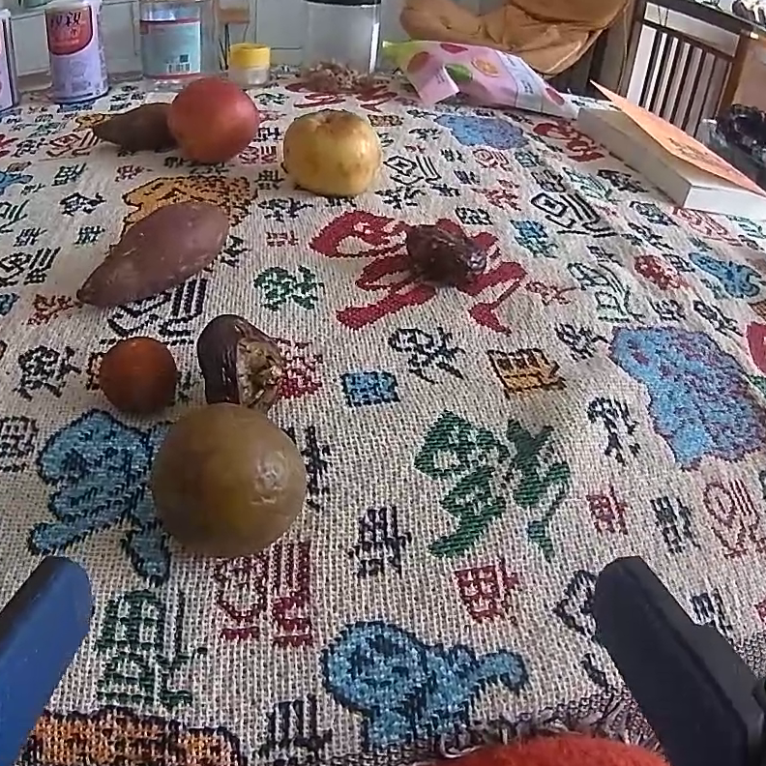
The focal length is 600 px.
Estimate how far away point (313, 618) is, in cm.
17.7
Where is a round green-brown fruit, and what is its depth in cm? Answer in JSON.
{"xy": [229, 480], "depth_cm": 16.7}
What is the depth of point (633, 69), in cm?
203.2
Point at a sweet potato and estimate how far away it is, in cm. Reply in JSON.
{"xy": [157, 254], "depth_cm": 27.9}
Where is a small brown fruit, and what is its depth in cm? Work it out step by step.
Pixel: (137, 375)
Endpoints: (139, 337), (139, 416)
Span in pixels = 416 − 337 = 79 px
Actual span ≈ 3.2 cm
Distance = focal length × actual span / span in pixels = 600 × 3.2 / 79 = 24.3 cm
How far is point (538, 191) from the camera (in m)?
0.435
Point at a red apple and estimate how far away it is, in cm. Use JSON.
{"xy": [215, 119], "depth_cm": 39.0}
